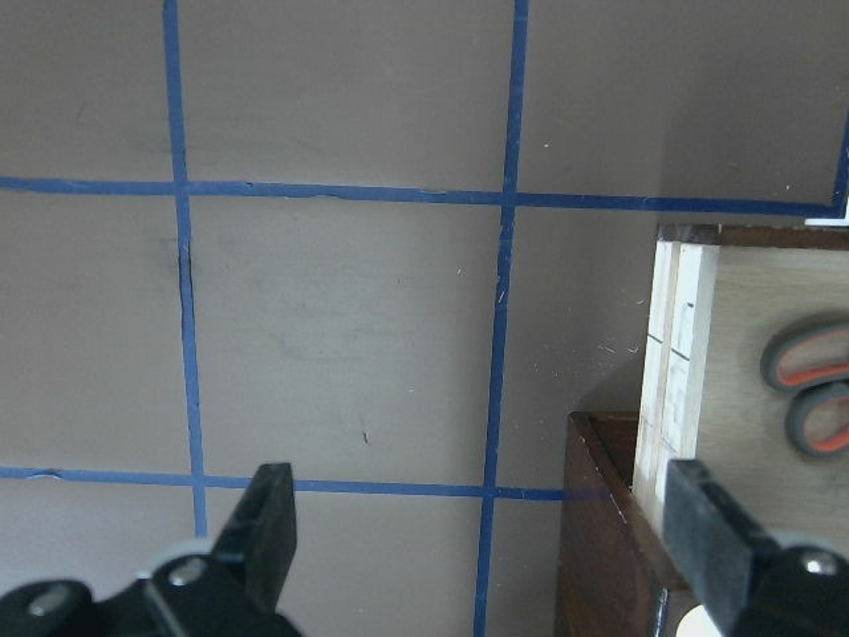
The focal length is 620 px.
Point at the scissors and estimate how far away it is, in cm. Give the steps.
Pixel: (803, 361)
Endpoints: (804, 328), (804, 451)
Span in pixels = 451 - 328 = 123 px
Real span ≈ 7.0 cm
Distance from the camera = focal length * real span / span in pixels = 620 * 7.0 / 123 = 35.3 cm
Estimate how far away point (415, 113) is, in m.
0.437
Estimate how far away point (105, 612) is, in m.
0.097
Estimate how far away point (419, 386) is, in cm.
48.5
